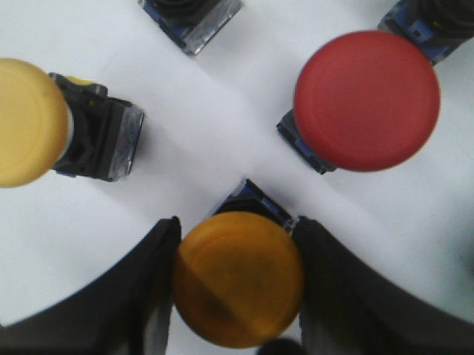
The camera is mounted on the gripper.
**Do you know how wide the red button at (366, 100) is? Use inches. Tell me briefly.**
The red button at (366, 100) measures 1.5 inches across.

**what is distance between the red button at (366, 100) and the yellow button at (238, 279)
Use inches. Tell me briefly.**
From the red button at (366, 100) to the yellow button at (238, 279) it is 2.4 inches.

